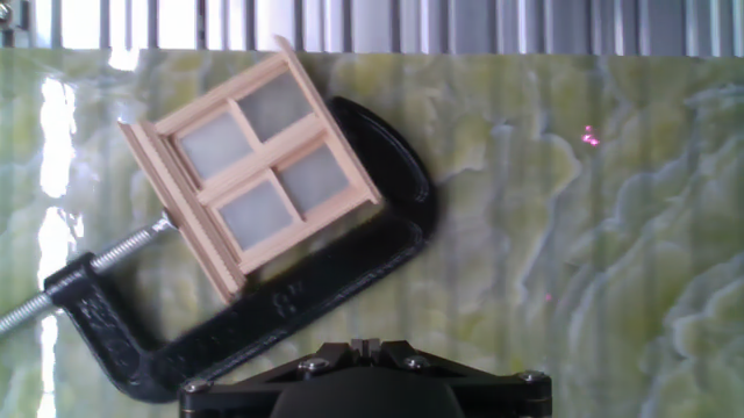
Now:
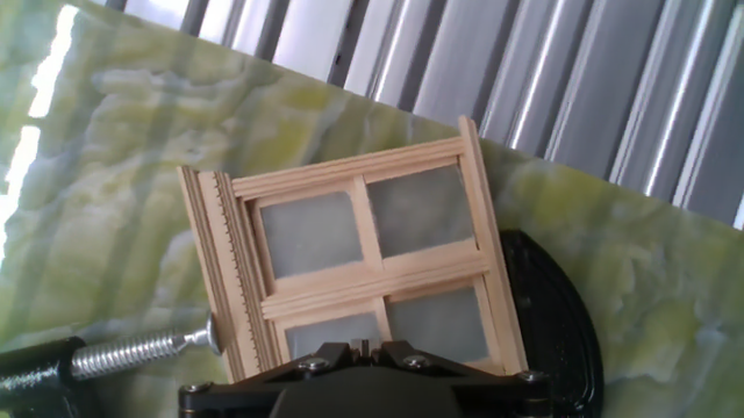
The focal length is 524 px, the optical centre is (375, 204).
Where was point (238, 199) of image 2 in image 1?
[162, 135]
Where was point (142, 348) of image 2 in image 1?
[131, 243]
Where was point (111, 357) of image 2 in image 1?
[114, 254]
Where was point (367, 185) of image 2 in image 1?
[237, 101]
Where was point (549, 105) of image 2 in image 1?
[342, 17]
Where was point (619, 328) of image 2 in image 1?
[436, 144]
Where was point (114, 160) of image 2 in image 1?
[84, 140]
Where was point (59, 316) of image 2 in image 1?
[79, 248]
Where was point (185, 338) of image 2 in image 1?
[154, 228]
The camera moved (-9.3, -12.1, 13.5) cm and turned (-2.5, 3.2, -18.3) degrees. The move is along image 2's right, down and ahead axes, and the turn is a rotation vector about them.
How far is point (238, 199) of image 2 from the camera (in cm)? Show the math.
Match in image 1: (162, 135)
Lens distortion: small
Without the rotation = (162, 135) rotated by (2.5, -3.2, 18.3) degrees = (163, 40)
Shift in y = 40 - 199 = -159 px
Pixels from centre = 40 - 204 = -164 px
Depth = (focal length * move down - pixels from centre * move ahead) / shift = (524 * (-12.1) - (-164) * 13.5) / (-159) = (-6340.4 - (-2214)) / (-159) = -4126.4 / (-159) = 26.0 cm
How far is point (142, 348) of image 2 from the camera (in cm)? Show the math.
Match in image 1: (131, 243)
Lens distortion: small
Without the rotation = (131, 243) rotated by (2.5, -3.2, 18.3) degrees = (98, 136)
Shift in y = 136 - 348 = -212 px
Pixels from centre = 136 - 204 = -68 px
Depth = (focal length * move down - pixels from centre * move ahead) / shift = (524 * (-12.1) - (-68) * 13.5) / (-212) = (-6340.4 - (-918)) / (-212) = -5422.4 / (-212) = 25.6 cm
